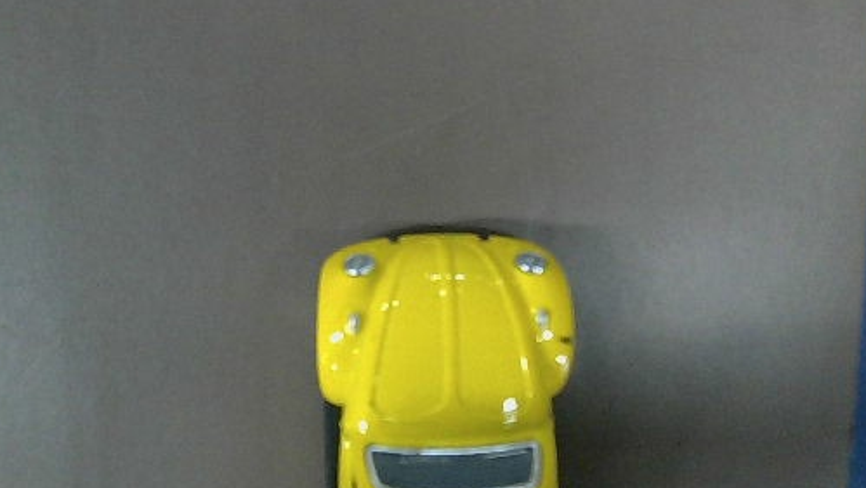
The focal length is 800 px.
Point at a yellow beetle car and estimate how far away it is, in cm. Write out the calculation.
Pixel: (445, 329)
Endpoints: (337, 467), (556, 467)
Span in the image = 556 - 337 = 219 px
Physical span: about 3.8 cm
Depth = focal length * physical span / span in the image = 800 * 3.8 / 219 = 13.9 cm
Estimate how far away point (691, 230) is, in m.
0.171
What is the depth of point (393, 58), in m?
0.165
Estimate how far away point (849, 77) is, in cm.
16.7
